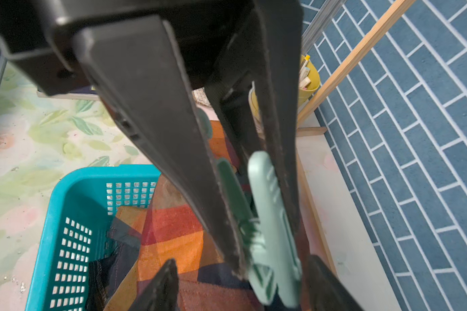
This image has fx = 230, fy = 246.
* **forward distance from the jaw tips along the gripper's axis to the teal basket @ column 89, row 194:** 6 in
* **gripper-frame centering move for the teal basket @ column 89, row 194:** left: 7 in and down: 4 in
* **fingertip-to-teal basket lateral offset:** left: 7 in
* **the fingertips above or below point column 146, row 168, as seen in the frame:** below
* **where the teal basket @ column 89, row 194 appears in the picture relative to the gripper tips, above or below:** above
